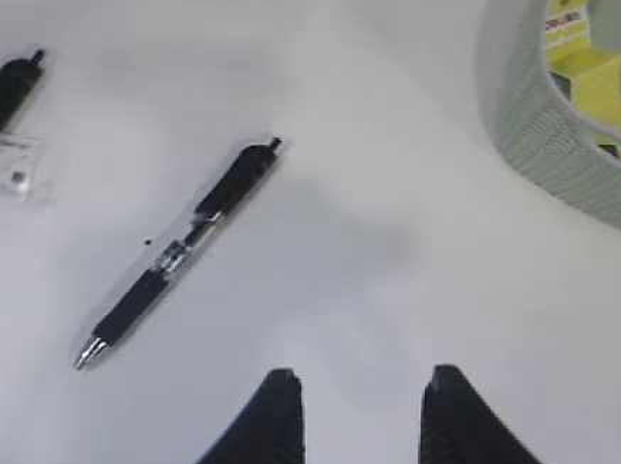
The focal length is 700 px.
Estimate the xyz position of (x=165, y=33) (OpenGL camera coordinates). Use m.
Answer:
(-0.075, 0.104, -0.376)

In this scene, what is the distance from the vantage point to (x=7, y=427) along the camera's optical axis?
0.31m

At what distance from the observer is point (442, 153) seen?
37.7 cm

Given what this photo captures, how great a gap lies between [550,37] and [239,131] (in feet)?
0.61

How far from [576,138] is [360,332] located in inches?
5.40

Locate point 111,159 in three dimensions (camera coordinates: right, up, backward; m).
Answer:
(-0.097, 0.035, -0.353)

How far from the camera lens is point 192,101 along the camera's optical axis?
1.205 feet

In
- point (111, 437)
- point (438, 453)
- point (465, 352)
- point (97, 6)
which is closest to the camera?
point (438, 453)

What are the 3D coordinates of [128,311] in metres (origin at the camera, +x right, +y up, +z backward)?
(-0.082, -0.036, -0.326)

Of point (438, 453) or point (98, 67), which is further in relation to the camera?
point (98, 67)

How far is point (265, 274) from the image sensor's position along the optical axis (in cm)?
34.6

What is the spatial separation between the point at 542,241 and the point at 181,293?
191mm

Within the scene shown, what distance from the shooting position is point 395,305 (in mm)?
350

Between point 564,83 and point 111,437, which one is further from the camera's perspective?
point 564,83

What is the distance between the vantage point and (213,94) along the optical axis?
0.37 meters

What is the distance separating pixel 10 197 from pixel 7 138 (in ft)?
0.10

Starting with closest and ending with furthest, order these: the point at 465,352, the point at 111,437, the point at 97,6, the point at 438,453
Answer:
the point at 438,453, the point at 111,437, the point at 465,352, the point at 97,6

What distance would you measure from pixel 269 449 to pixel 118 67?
313 mm

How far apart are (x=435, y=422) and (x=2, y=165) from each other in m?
0.30

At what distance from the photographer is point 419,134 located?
1.243ft

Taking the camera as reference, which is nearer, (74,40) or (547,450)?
(547,450)

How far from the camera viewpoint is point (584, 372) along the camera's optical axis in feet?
1.16

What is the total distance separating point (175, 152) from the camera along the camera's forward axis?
35.8 cm
